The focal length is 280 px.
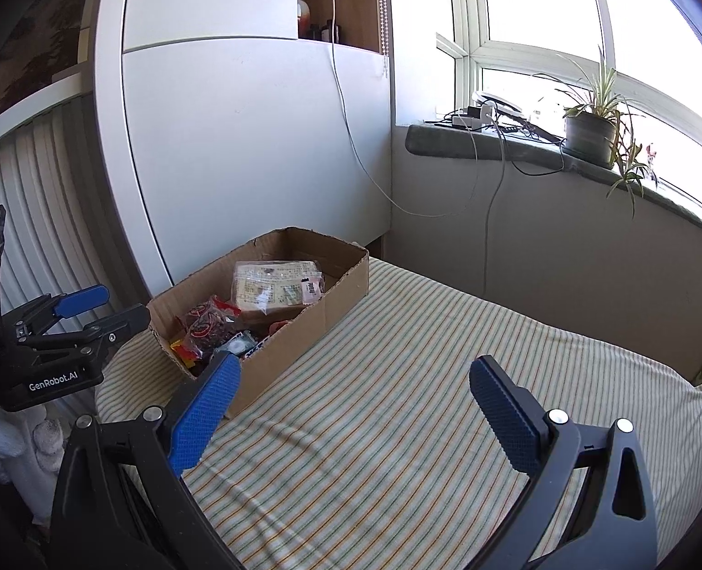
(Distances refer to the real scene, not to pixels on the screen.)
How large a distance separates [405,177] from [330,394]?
0.628 meters

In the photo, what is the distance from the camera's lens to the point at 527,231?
1.835ft

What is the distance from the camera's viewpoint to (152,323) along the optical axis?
0.279 metres

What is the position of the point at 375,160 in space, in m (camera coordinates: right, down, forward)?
(0.063, -0.318, 0.667)

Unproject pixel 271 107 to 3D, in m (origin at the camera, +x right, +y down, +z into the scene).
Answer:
(-0.134, -0.297, 0.390)

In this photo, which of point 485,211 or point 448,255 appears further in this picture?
point 448,255

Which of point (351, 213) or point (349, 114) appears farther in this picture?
point (351, 213)

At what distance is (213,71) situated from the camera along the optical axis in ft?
0.923

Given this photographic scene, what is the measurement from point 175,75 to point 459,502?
1.851 ft

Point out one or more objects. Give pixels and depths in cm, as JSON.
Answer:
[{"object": "striped cloth", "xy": [420, 353], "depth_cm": 29.7}]

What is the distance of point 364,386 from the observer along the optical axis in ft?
0.875

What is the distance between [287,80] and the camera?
0.386m

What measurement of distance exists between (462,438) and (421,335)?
134mm

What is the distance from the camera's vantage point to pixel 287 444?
21.4 centimetres

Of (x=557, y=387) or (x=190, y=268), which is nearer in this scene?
(x=557, y=387)

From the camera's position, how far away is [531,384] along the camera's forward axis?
9.57 inches

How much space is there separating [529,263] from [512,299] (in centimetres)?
11.5

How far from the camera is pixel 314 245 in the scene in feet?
1.376
